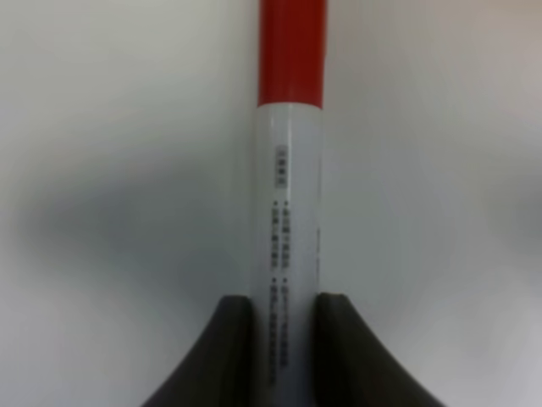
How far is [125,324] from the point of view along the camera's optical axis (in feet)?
0.33

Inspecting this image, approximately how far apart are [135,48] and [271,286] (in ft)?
0.25

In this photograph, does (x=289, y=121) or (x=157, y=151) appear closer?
(x=289, y=121)

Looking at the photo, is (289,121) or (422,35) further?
(422,35)

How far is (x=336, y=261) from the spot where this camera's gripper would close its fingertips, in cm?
3.3

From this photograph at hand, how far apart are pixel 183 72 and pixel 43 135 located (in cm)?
4.1

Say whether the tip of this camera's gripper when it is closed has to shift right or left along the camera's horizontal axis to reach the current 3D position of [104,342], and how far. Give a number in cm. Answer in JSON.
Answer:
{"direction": "left", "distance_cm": 3.3}

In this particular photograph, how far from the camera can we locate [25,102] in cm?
14.1

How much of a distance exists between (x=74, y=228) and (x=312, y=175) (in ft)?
0.22

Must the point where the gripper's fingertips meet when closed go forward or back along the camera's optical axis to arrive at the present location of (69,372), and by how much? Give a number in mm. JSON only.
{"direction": "back", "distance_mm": 35}

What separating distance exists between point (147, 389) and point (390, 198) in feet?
0.28

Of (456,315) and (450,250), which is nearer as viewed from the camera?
(456,315)

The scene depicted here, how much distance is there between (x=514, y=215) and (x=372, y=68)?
0.193ft

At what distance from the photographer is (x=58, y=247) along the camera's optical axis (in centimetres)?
14.1

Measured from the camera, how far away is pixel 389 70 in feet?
0.48

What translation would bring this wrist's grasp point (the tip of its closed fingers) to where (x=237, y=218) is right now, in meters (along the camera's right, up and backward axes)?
(-0.012, 0.026, -0.024)

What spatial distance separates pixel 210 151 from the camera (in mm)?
143

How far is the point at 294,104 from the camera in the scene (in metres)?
0.12

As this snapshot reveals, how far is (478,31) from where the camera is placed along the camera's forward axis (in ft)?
0.49

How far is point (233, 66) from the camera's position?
0.14 metres

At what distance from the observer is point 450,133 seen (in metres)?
0.15

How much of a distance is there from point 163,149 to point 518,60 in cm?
10.4

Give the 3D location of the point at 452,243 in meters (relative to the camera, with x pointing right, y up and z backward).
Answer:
(0.051, -0.011, -0.148)

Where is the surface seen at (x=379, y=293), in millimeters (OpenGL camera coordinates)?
(30, -25, -147)

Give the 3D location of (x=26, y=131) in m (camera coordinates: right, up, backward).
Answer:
(-0.066, 0.020, -0.141)
